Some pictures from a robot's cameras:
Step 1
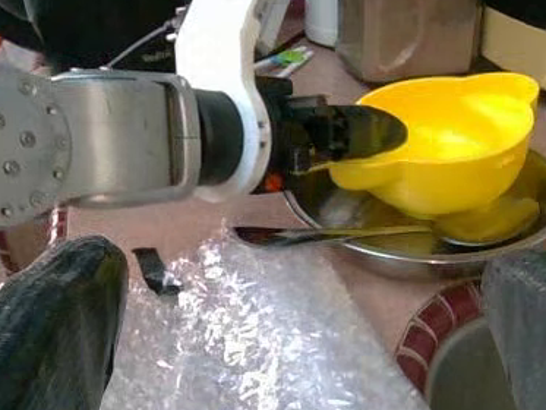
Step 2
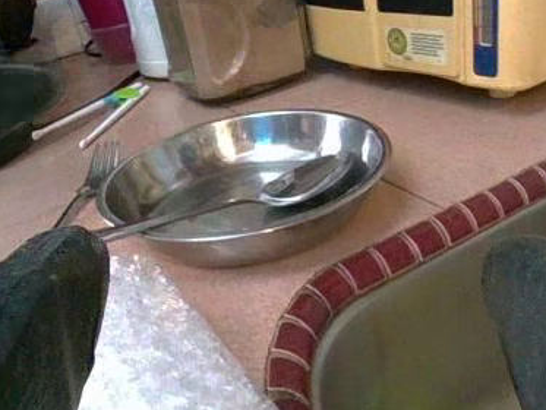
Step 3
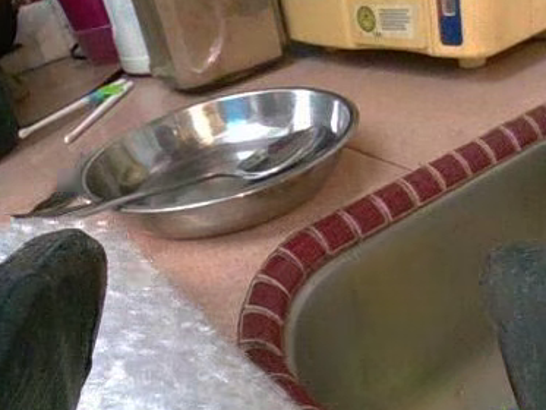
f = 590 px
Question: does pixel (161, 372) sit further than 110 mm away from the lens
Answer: Yep

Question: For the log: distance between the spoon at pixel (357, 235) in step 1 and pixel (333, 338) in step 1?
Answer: Roughly 88 mm

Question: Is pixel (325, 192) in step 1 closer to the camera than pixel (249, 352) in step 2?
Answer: Nope

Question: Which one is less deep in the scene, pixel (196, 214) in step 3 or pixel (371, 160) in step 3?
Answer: Pixel (196, 214) in step 3

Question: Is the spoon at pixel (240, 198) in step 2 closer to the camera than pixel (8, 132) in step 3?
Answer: Yep

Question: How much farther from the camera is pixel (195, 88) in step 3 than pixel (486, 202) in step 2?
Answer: 210 mm

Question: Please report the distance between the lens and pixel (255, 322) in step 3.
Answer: Roughly 230 mm

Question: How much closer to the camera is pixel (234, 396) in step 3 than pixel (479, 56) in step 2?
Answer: 232 mm

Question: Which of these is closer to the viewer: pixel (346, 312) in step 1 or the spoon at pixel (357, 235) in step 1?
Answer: Pixel (346, 312) in step 1

